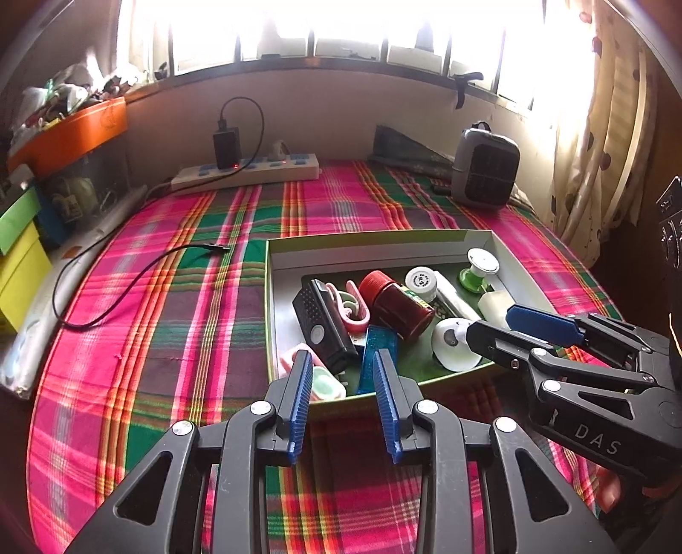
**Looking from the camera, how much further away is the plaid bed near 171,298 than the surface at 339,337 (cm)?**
about 4.9 centimetres

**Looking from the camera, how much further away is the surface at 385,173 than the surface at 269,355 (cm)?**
about 31.4 centimetres

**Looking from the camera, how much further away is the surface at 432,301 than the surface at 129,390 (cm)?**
about 8.3 centimetres

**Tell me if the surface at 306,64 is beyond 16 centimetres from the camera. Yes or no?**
yes

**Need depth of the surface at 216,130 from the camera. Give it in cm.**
about 39.9 centimetres

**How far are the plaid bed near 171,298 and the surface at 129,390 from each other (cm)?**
about 9.6 centimetres

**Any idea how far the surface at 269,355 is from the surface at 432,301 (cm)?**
about 15.1 centimetres

